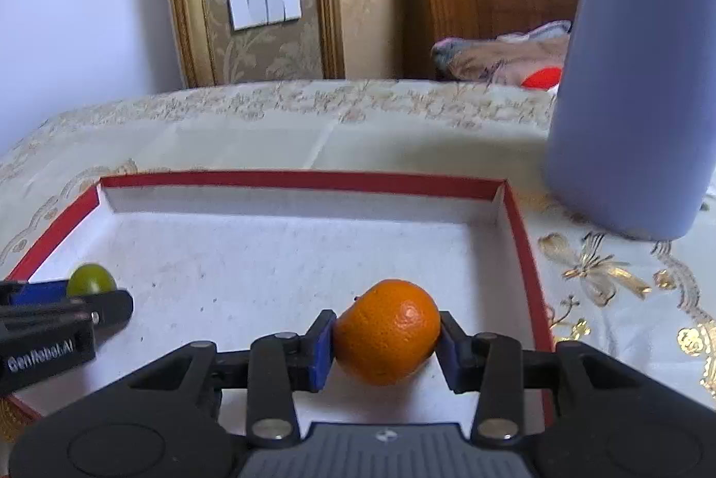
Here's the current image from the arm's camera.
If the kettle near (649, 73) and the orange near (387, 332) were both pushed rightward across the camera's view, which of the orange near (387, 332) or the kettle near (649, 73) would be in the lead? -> the kettle
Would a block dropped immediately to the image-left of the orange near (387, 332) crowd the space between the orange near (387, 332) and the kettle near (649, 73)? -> no
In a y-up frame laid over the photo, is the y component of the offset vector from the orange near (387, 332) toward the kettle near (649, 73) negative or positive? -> positive
